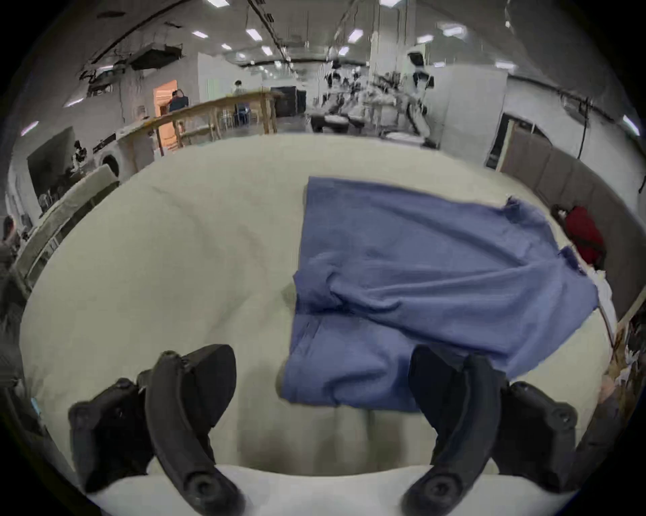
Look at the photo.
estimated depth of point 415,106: 1649 mm
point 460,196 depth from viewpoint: 339 mm
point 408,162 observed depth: 482 mm
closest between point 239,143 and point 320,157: point 320,157
